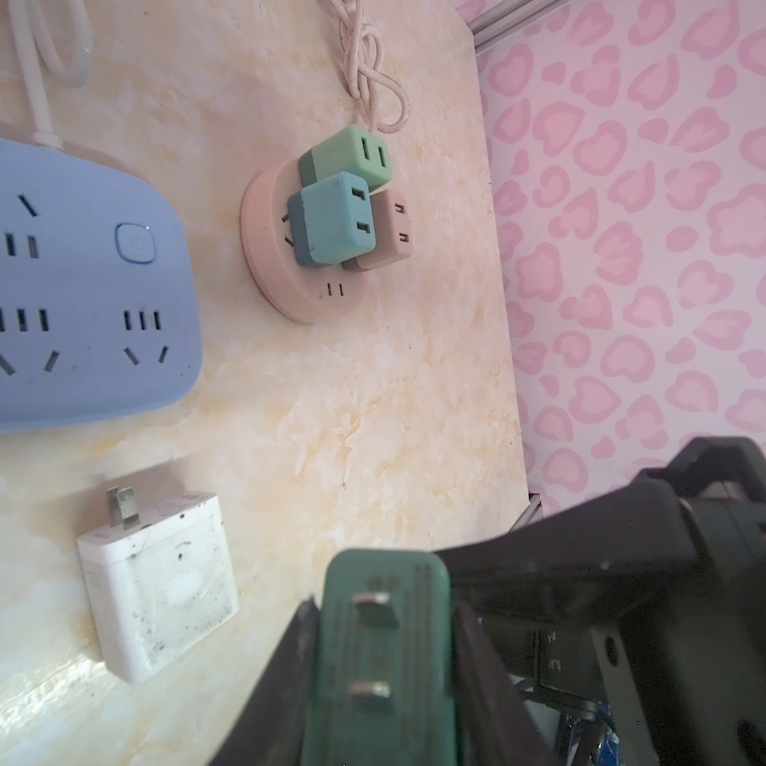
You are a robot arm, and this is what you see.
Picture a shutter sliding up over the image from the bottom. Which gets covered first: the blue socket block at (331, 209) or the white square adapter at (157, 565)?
The white square adapter
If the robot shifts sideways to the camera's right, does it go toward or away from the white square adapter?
Away from
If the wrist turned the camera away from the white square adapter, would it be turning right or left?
Right
